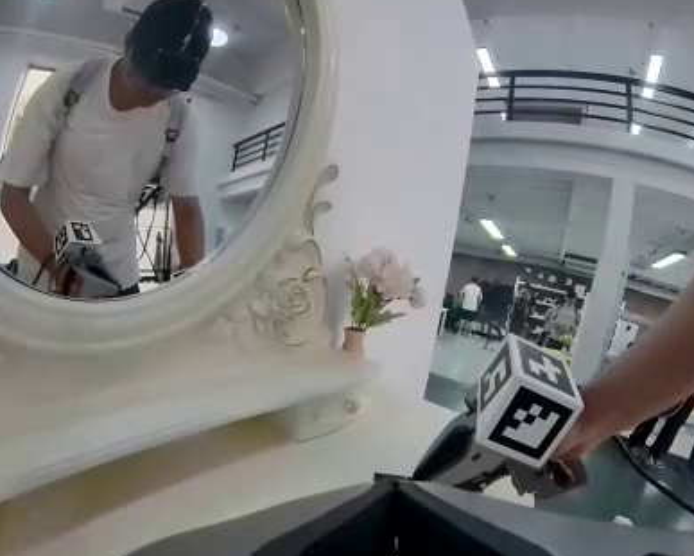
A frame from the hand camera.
(1) Are the camera and point x=368, y=221 separated by more than 48 in?
Solution: No
(2) Work out how far point x=587, y=155 is from point x=262, y=370. I need it in inches. Just the number.
Solution: 123.7
(3) In this picture, how far from the camera is point x=587, y=155, in inches? Just the number.
Solution: 77.8
(4) checking depth order, point x=445, y=443 or point x=262, y=370 nearer the camera?
Solution: point x=445, y=443
(5) Assess if point x=282, y=312 is at a larger distance from the camera than point x=528, y=474.
Solution: Yes
(6) Say whether point x=266, y=234 is located less than 9 in from the camera that shot this.
Solution: No
(7) what's the real distance point x=266, y=234 to point x=282, y=312
I need it in inches. Just the number.
Solution: 4.6
